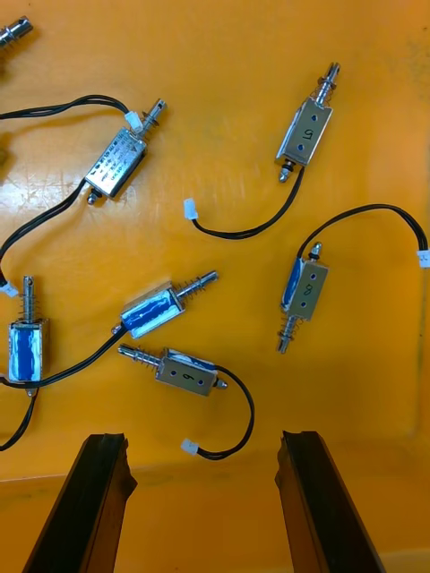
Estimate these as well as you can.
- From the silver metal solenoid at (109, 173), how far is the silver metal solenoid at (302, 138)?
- 9.1 cm.
